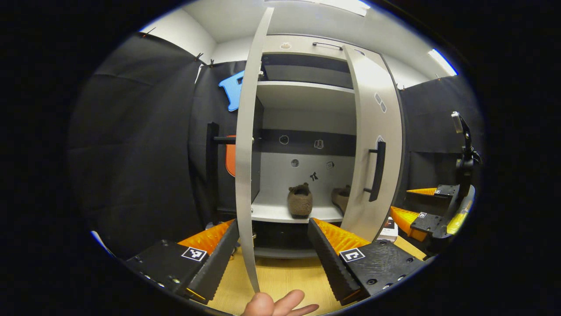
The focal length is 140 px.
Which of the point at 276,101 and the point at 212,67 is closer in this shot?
the point at 276,101

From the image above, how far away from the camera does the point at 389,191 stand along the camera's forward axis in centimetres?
32.7

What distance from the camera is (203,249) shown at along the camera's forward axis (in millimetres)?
77

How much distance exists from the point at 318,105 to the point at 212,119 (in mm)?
924

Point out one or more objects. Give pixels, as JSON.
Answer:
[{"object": "light wooden floor", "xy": [285, 276]}, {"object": "small box", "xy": [388, 228]}]

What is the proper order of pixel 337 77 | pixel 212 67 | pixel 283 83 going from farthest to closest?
pixel 212 67, pixel 337 77, pixel 283 83

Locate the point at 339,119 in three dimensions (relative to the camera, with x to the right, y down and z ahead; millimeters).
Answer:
(295, -231, 621)

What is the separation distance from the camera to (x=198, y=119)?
3.432ft

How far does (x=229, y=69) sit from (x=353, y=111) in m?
1.192

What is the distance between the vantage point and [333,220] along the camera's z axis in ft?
1.352

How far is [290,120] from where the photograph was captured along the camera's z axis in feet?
2.033

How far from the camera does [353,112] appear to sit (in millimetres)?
538

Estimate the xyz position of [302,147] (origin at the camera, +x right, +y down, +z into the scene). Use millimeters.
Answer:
(104, -69, 635)

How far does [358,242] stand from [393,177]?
371 millimetres

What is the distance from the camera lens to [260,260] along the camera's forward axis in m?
0.471

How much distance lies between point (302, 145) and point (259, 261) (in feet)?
2.105

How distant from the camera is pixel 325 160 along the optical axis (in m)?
0.646

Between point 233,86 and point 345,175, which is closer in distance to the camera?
point 345,175
